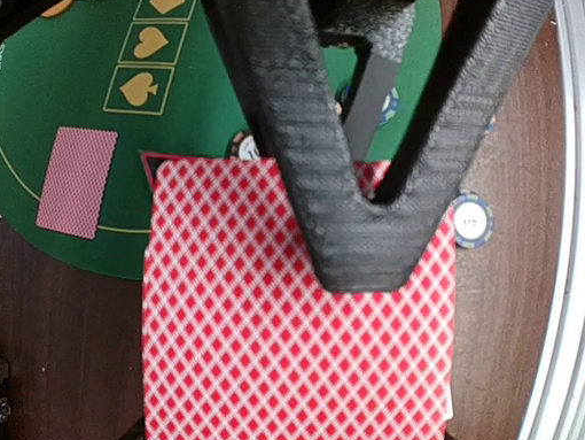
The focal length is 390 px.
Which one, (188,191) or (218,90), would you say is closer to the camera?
(188,191)

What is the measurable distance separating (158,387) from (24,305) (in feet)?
0.963

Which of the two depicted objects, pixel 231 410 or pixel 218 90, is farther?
pixel 218 90

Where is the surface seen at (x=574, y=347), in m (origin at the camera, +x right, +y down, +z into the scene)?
(0.242, 0.106, 0.257)

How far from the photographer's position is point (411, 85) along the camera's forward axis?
0.282 m

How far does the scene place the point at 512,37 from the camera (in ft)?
0.159

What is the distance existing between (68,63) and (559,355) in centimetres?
50.3

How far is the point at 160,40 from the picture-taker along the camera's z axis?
0.961 ft

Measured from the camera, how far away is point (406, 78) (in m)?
0.283

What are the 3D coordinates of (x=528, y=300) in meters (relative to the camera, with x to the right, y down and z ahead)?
(0.189, 0.062, 0.265)

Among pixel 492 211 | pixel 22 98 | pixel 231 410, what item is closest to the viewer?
pixel 231 410

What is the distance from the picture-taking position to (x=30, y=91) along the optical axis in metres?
0.294

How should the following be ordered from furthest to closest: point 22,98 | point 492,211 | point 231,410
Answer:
point 22,98 → point 492,211 → point 231,410

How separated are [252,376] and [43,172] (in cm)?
30.7

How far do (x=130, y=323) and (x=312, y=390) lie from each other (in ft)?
0.802

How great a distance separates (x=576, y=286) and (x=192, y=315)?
325 millimetres

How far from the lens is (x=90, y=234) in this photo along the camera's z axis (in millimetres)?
277

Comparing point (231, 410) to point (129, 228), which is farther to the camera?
point (129, 228)

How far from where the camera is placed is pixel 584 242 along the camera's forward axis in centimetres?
26.6

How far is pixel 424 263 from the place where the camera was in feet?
0.237

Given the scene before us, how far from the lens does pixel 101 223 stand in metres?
0.278

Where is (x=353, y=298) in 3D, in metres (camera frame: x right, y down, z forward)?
(0.012, 0.015, 0.072)

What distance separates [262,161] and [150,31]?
0.953 ft
